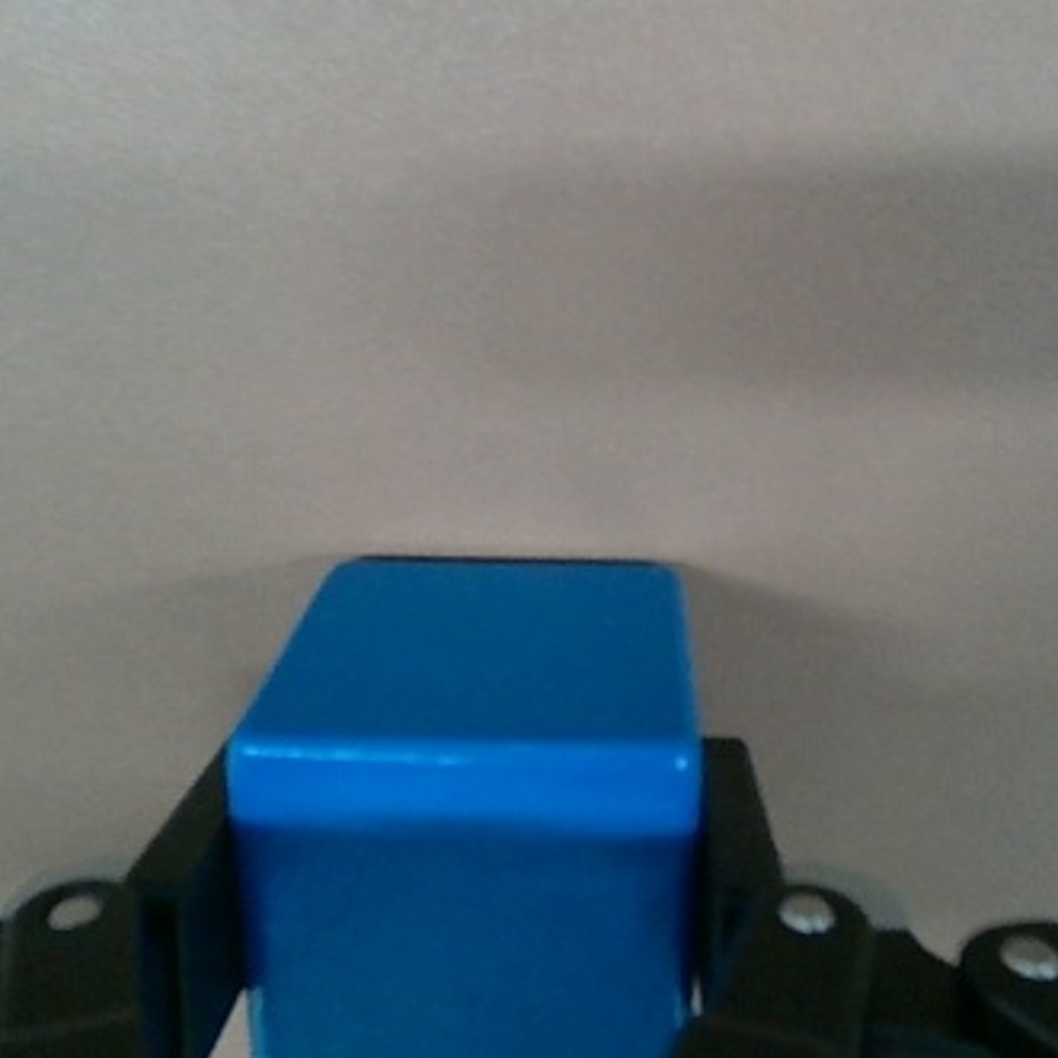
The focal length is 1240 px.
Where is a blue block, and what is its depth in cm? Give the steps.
Position in the image: (461, 765)
Edges: (238, 839), (695, 839)
Span in pixels = 695 - 238 = 457 px
True span ≈ 4.8 cm
Depth = focal length × true span / span in pixels = 1240 × 4.8 / 457 = 13.0 cm
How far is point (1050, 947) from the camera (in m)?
0.106
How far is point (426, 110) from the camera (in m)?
0.160
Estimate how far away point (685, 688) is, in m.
0.141
